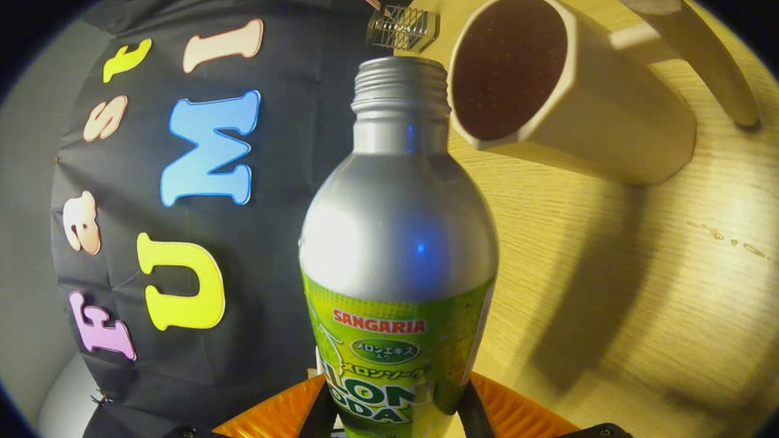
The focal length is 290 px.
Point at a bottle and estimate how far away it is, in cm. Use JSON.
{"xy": [399, 237], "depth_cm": 7.0}
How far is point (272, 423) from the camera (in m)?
0.09
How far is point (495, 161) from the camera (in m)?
0.24
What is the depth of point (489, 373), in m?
0.23
